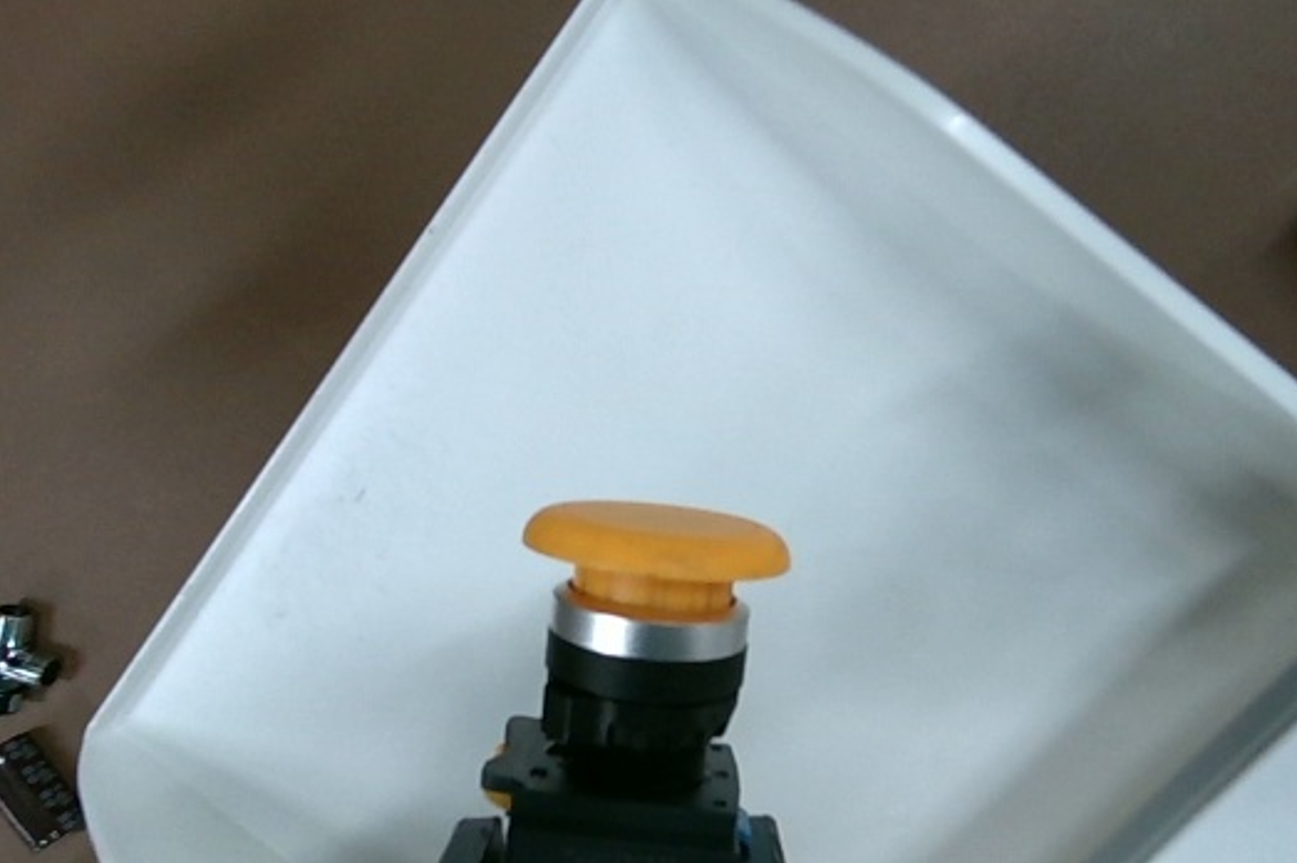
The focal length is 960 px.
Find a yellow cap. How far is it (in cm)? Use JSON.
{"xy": [648, 561], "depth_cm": 13.7}
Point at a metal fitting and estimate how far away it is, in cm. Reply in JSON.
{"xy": [8, 673], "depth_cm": 47.6}
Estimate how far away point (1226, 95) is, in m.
0.408
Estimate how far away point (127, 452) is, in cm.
49.3
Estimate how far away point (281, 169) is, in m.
0.455
